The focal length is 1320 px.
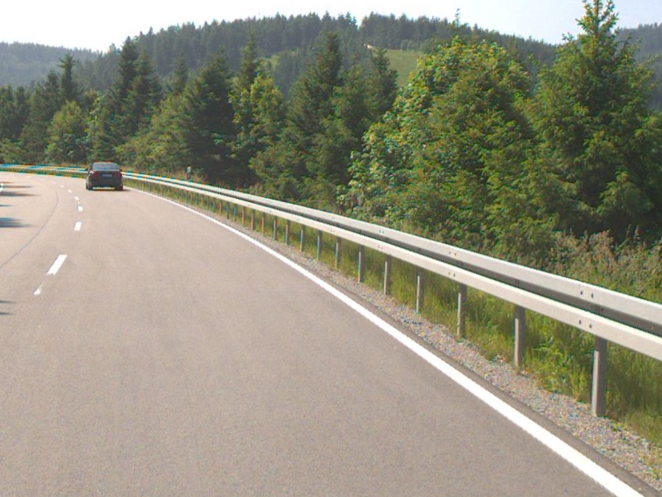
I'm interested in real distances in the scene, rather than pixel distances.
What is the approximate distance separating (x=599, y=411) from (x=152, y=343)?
12.9 feet

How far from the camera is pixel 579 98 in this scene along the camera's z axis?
89.7 feet

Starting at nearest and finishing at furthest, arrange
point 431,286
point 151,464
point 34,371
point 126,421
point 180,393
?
1. point 151,464
2. point 126,421
3. point 180,393
4. point 34,371
5. point 431,286

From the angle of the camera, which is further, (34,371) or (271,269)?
(271,269)

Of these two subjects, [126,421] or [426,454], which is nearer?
[426,454]

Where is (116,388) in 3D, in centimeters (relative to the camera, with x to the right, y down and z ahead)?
(-148, 92, 915)

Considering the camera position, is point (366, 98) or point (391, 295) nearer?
point (391, 295)

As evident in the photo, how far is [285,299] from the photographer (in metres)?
15.4

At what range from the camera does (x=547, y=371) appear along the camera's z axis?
10.8 meters

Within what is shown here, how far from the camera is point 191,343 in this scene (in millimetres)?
11408

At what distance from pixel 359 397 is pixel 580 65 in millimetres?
19516

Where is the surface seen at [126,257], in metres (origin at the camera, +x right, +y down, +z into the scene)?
(-3.31, 0.15, 21.32)

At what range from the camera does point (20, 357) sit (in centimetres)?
1042

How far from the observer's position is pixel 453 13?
209ft

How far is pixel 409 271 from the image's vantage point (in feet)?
54.1

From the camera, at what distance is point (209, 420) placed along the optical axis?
26.3 ft

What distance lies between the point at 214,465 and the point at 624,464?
212cm

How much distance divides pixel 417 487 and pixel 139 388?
306 centimetres

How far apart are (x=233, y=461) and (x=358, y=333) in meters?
5.47

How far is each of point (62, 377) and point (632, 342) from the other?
394 centimetres

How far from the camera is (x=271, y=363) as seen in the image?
10.4m

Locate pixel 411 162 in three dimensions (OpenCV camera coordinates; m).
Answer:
(2.40, -2.47, 40.16)

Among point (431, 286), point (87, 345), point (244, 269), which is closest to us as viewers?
point (87, 345)
